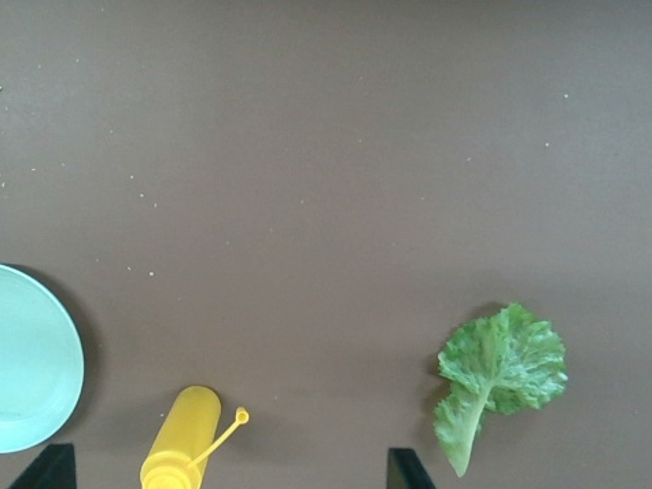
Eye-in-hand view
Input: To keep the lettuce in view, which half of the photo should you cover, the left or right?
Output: Left.
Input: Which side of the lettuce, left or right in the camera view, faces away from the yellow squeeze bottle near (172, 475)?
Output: Right.
